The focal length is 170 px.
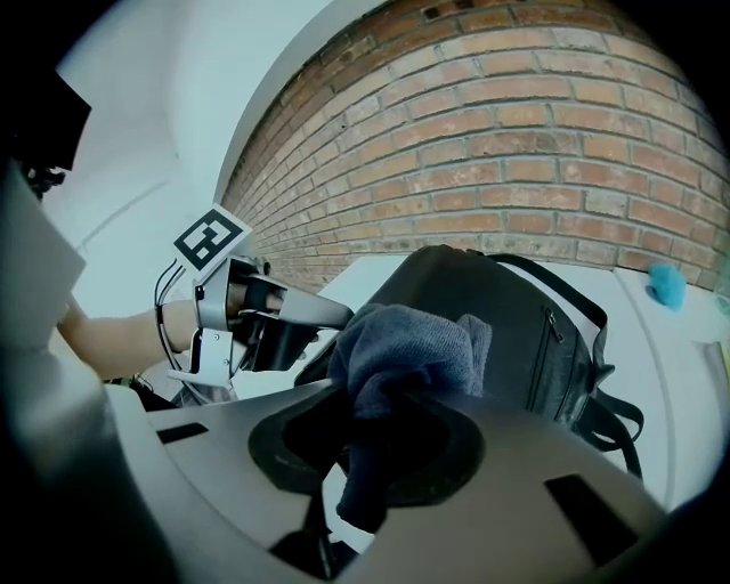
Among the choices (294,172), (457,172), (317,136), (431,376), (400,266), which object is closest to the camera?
(431,376)

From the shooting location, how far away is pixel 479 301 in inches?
6.42

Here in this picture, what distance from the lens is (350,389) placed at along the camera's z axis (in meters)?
0.090

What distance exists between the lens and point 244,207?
1055 mm

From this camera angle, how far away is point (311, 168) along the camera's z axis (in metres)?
0.545

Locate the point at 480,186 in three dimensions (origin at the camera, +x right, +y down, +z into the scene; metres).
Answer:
(0.261, -0.248, 0.318)

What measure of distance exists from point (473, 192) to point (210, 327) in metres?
0.520

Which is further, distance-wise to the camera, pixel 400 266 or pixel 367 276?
pixel 367 276

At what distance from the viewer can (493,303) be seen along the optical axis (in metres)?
0.160

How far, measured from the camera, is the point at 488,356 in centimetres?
12.9

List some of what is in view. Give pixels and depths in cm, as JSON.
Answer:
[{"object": "rounded black leather-look backpack", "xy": [525, 314], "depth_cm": 15.1}, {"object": "bunched dark blue-grey terry cloth", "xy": [410, 348], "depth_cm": 9.5}]

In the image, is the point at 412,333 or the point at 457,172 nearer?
the point at 412,333

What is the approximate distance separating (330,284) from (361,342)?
48.9cm

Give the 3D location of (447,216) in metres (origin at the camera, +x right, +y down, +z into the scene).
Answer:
(0.212, -0.206, 0.411)

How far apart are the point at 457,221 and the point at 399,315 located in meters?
0.421

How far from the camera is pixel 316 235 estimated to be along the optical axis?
2.561ft

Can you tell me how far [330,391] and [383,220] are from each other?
0.542 m

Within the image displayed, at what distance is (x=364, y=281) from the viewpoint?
51.8 cm
